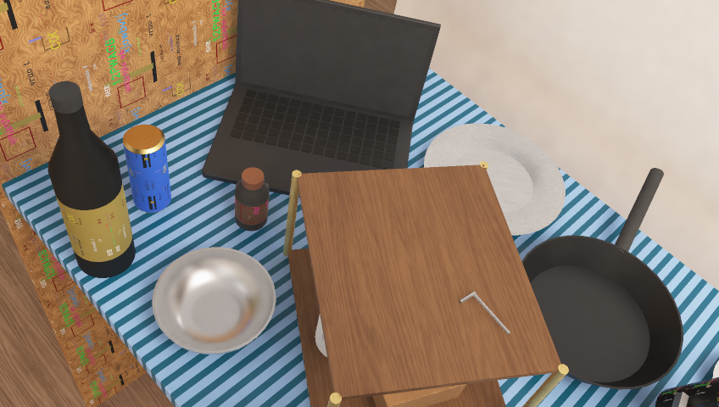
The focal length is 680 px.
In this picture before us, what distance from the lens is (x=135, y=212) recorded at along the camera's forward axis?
97.5cm

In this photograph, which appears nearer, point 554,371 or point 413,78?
point 554,371

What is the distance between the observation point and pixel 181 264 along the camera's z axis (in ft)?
2.939

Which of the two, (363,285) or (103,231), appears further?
(103,231)

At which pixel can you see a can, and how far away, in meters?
(147, 167), 0.897 meters

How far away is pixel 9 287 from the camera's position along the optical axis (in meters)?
1.796

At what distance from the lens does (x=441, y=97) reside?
1223mm

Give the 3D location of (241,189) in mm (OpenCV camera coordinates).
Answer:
(-162, -19, 931)

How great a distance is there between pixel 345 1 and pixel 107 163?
0.663 meters

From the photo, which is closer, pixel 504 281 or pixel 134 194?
pixel 504 281

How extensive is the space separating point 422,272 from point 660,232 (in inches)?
26.63

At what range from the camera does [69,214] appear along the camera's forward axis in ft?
2.615

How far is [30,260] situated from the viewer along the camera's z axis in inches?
44.14

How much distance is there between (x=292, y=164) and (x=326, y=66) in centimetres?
17.2

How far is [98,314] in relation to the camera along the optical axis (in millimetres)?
1377

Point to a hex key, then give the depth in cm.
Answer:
[486, 308], 75.3 cm

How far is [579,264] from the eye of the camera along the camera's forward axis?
1.029 meters

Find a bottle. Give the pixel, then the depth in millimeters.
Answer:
(251, 200), 931 millimeters

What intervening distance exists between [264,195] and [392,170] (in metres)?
0.191

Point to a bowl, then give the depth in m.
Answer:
(214, 300), 0.904 m

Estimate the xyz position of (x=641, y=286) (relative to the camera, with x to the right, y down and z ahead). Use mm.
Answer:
(415, 122, 1002)
